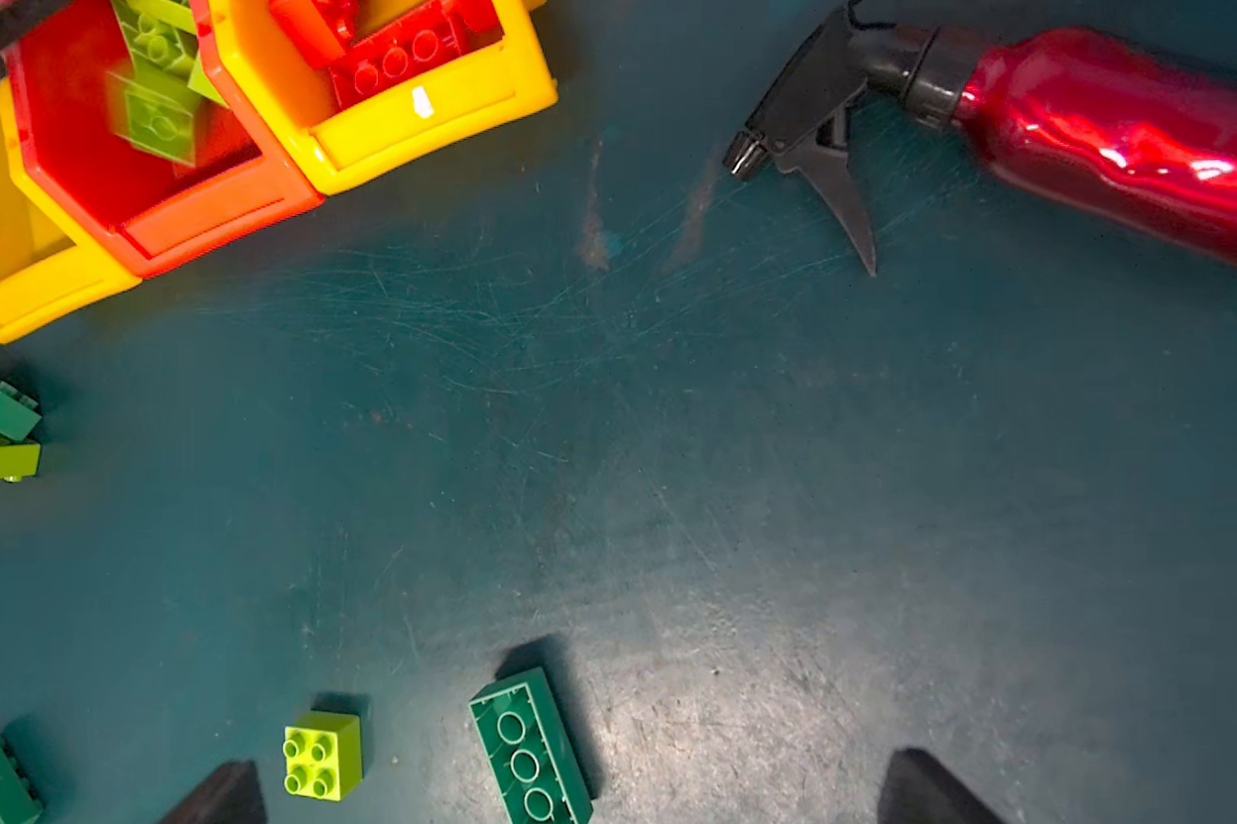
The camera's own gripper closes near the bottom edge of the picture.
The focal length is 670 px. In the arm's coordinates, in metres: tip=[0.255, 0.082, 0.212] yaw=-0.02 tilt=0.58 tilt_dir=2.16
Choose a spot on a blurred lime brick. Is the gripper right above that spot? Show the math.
Blurred lime brick: pixel (153, 117)
Where the gripper would land: (705, 541)
Error right in the picture ≈ -0.272 m
Error up in the picture ≈ 0.193 m
Picture right, in the arm's axes = (cos(yaw), sin(yaw)) = (cos(-0.02), sin(-0.02)) = (1.000, -0.020)
Picture up, in the arm's axes = (-sin(yaw), cos(yaw)) = (0.020, 1.000)
Move = error right · picture right + error up · picture up = -0.272 · (1.000, -0.020) + 0.193 · (0.020, 1.000) = (-0.268, 0.198) m
New position = tip + move = (0.255, 0.082) + (-0.268, 0.198) = (-0.013, 0.280) m
Distance to move = √((-0.268)² + 0.198²) = 0.333 m
Lined up (within 0.02 m)? 0.333 ≥ 0.02, so no
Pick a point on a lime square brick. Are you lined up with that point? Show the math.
Lime square brick: pixel (322, 754)
Where the gripper would land: (705, 541)
Error right in the picture ≈ -0.182 m
Error up in the picture ≈ -0.106 m
Picture right, in the arm's axes = (cos(yaw), sin(yaw)) = (cos(-0.02), sin(-0.02)) = (1.000, -0.020)
Picture up, in the arm's axes = (-sin(yaw), cos(yaw)) = (0.020, 1.000)
Move = error right · picture right + error up · picture up = -0.182 · (1.000, -0.020) + (-0.106) · (0.020, 1.000) = (-0.184, -0.102) m
New position = tip + move = (0.255, 0.082) + (-0.184, -0.102) = (0.071, -0.020) m
Distance to move = √((-0.184)² + (-0.102)²) = 0.210 m
Lined up (within 0.02 m)? 0.210 ≥ 0.02, so no
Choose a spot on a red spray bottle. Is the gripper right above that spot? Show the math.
Red spray bottle: pixel (1188, 154)
Where the gripper would land: (705, 541)
Error right in the picture ≈ 0.146 m
Error up in the picture ≈ 0.122 m
Picture right, in the arm's axes = (cos(yaw), sin(yaw)) = (cos(-0.02), sin(-0.02)) = (1.000, -0.020)
Picture up, in the arm's axes = (-sin(yaw), cos(yaw)) = (0.020, 1.000)
Move = error right · picture right + error up · picture up = 0.146 · (1.000, -0.020) + 0.122 · (0.020, 1.000) = (0.148, 0.119) m
New position = tip + move = (0.255, 0.082) + (0.148, 0.119) = (0.403, 0.201) m
Distance to move = √(0.148² + 0.119²) = 0.190 m
Lined up (within 0.02 m)? 0.190 ≥ 0.02, so no
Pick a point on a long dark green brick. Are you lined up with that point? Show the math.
Long dark green brick: pixel (528, 771)
Where the gripper would land: (705, 541)
Error right in the picture ≈ -0.073 m
Error up in the picture ≈ -0.096 m
Picture right, in the arm's axes = (cos(yaw), sin(yaw)) = (cos(-0.02), sin(-0.02)) = (1.000, -0.020)
Picture up, in the arm's axes = (-sin(yaw), cos(yaw)) = (0.020, 1.000)
Move = error right · picture right + error up · picture up = -0.073 · (1.000, -0.020) + (-0.096) · (0.020, 1.000) = (-0.075, -0.095) m
New position = tip + move = (0.255, 0.082) + (-0.075, -0.095) = (0.180, -0.013) m
Distance to move = √((-0.075)² + (-0.095)²) = 0.121 m
Lined up (within 0.02 m)? 0.121 ≥ 0.02, so no
